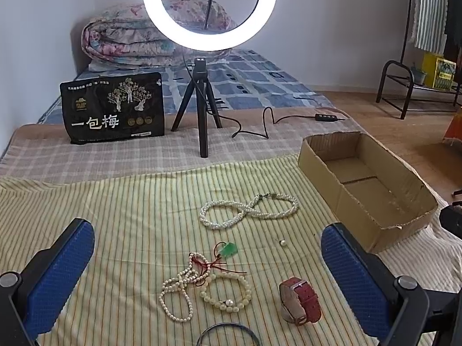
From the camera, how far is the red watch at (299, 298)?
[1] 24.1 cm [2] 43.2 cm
1
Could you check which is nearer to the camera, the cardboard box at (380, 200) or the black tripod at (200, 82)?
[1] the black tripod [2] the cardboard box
2
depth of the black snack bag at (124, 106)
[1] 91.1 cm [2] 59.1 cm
2
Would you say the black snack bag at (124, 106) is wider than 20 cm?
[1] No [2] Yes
1
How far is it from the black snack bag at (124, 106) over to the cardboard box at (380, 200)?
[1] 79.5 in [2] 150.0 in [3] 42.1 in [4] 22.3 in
4
